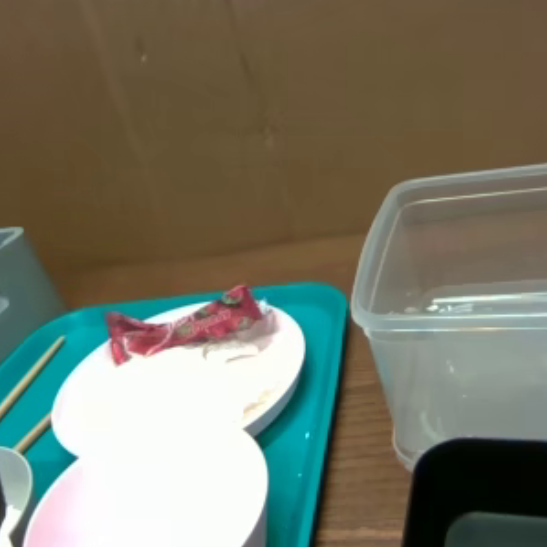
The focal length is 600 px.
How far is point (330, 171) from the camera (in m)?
0.602
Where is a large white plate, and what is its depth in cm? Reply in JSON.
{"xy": [167, 392], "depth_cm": 43.8}
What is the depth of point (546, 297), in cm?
42.6
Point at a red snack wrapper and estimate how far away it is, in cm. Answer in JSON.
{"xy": [138, 337], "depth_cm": 47.2}
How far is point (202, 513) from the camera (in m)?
0.319
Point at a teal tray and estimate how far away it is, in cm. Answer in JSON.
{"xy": [293, 439], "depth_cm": 36.7}
